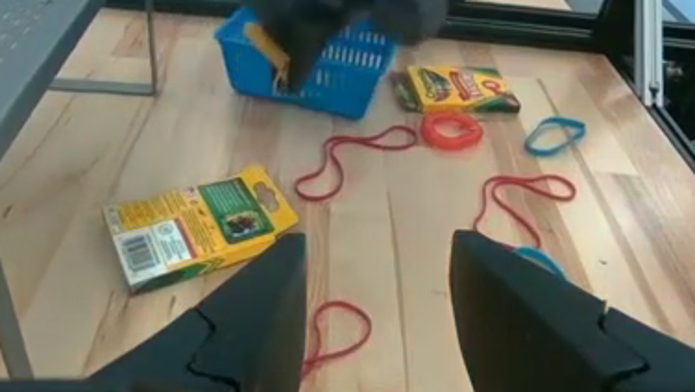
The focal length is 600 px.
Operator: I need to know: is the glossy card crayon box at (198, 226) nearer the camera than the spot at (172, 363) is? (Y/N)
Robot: N
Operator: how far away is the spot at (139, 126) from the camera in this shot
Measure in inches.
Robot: Approximately 19.3 in
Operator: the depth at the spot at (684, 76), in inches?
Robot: Approximately 27.9 in
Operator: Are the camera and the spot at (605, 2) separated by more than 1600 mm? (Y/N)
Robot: N
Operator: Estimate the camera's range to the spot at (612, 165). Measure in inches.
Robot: Approximately 20.6 in
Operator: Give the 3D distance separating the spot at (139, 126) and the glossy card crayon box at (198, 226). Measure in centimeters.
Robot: Approximately 14.3 cm
